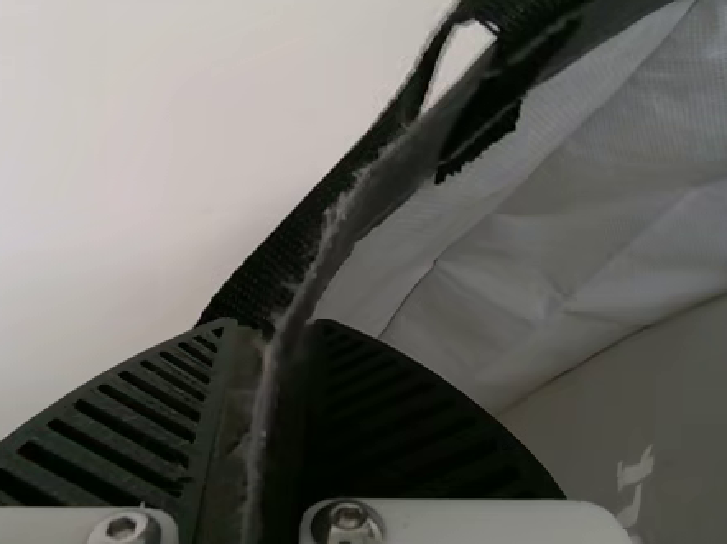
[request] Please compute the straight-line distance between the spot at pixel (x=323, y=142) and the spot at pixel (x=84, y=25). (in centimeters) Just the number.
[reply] 16.0
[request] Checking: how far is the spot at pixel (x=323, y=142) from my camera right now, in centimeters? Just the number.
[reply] 42.3
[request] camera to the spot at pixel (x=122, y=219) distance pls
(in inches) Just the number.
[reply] 16.9
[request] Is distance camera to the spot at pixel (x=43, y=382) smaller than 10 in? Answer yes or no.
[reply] no
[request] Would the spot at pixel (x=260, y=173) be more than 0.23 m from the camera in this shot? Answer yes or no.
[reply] yes
